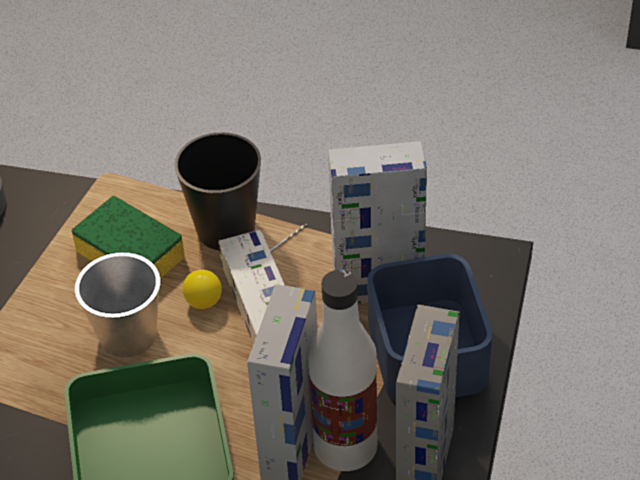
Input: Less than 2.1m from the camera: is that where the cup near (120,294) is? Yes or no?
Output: yes
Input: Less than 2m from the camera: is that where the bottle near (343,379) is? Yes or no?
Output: yes
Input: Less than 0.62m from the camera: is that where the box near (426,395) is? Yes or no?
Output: no
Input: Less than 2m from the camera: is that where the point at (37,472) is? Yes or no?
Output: yes
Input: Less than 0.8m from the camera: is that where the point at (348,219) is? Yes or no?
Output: no
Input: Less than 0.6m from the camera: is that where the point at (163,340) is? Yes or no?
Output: no
